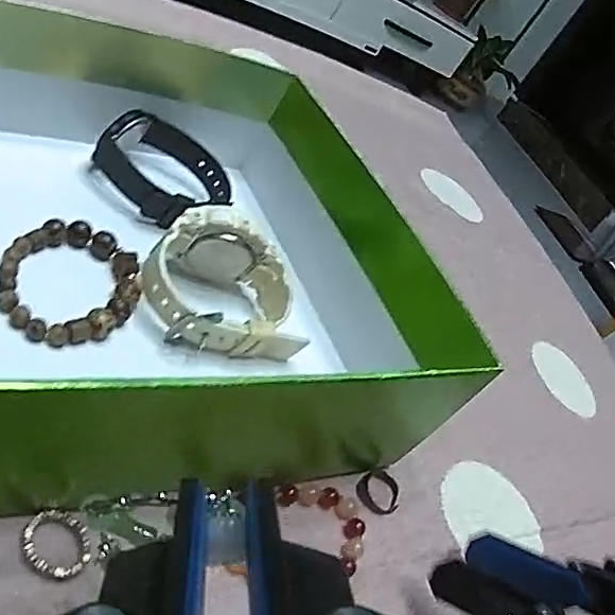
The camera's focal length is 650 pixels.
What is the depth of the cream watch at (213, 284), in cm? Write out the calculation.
Physical size ≈ 6.5 cm
Edges: (190, 210), (237, 358)
Size in pixels = √((237 - 190)² + (358 - 210)²) = 155 px
Distance from the camera = focal length · physical size / size in pixels = 650 · 6.5 / 155 = 27.3 cm
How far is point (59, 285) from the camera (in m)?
0.259
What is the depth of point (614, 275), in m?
1.954
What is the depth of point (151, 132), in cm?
32.7
